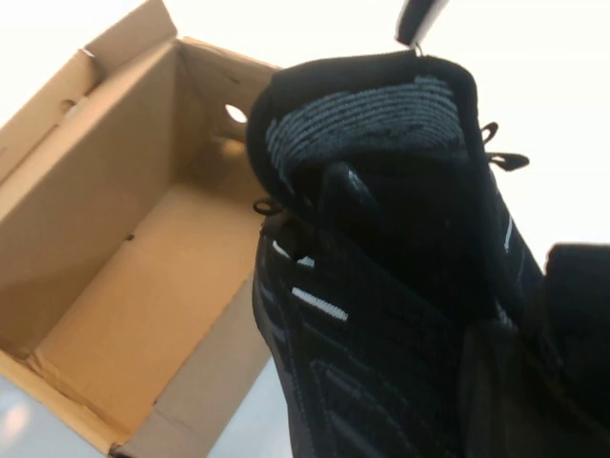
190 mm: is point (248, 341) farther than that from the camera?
Yep.

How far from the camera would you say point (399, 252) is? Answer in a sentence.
The camera is separated from point (399, 252) by 155 mm.

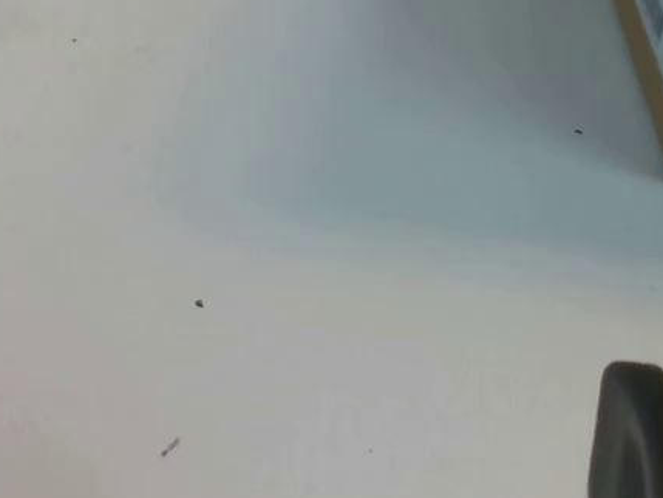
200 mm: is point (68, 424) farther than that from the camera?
Yep.

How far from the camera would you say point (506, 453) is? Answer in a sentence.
The camera is separated from point (506, 453) by 253 mm.

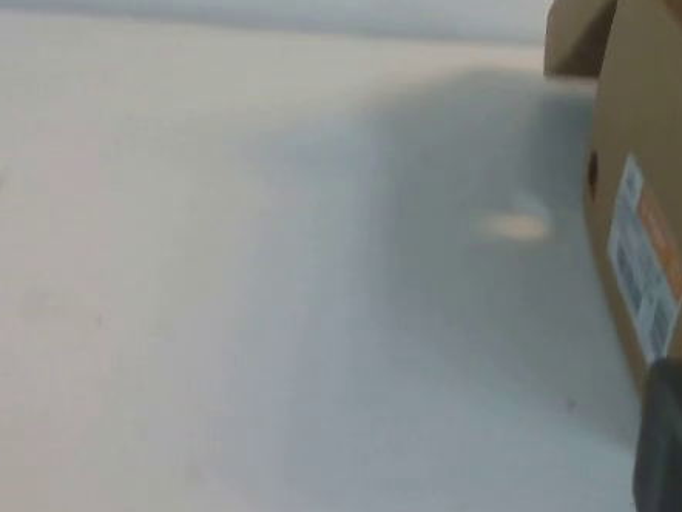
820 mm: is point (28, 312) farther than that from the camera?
Nope.

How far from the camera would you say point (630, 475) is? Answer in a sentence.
The camera is separated from point (630, 475) by 348 mm.

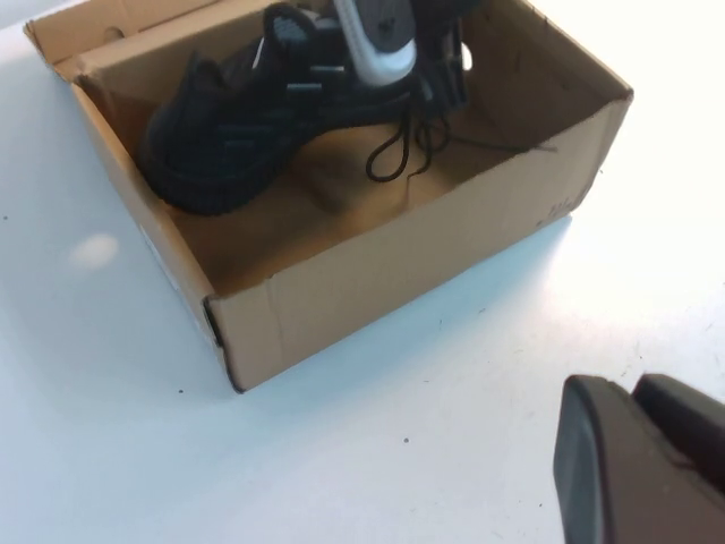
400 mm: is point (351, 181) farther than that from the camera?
Yep.

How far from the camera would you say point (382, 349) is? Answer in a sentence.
The camera is separated from point (382, 349) by 503 mm.

